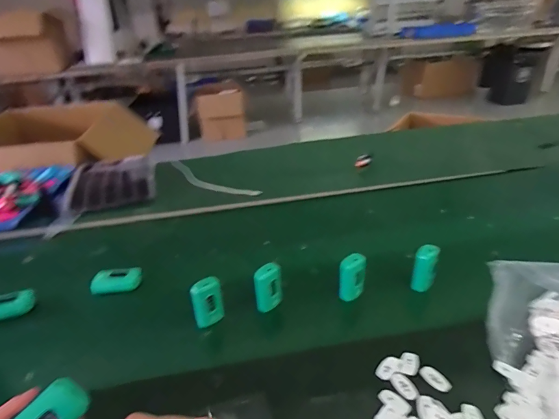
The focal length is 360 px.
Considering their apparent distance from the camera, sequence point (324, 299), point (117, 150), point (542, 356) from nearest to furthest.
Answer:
point (542, 356)
point (324, 299)
point (117, 150)

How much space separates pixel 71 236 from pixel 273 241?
39.9cm

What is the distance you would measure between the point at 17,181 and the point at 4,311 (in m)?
0.469

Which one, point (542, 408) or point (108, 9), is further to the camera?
point (108, 9)

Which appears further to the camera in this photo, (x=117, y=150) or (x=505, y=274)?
(x=117, y=150)

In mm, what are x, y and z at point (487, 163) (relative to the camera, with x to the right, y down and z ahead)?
(538, -118, 944)

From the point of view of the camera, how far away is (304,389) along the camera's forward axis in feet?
1.318

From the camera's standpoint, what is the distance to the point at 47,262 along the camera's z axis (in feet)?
2.112

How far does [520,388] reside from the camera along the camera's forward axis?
0.387 meters

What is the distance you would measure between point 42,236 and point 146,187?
8.77 inches

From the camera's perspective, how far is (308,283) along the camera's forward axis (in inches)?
22.40

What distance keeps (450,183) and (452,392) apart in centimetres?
53.9

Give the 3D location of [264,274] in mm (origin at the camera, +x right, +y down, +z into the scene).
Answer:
(-20, 89, 496)

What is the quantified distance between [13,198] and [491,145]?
3.901ft

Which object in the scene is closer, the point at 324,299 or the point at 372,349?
the point at 372,349

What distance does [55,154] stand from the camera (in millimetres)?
1120

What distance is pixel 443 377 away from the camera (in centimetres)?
41.0

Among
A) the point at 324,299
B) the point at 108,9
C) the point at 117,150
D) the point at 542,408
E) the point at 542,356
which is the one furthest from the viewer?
the point at 108,9

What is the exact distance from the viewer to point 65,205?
82.2cm

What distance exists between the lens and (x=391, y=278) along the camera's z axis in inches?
22.82

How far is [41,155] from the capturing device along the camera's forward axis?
43.13 inches

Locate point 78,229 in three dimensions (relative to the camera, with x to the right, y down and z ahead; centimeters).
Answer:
(-40.6, 4.0, 73.9)

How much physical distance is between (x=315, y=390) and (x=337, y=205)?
17.04 inches
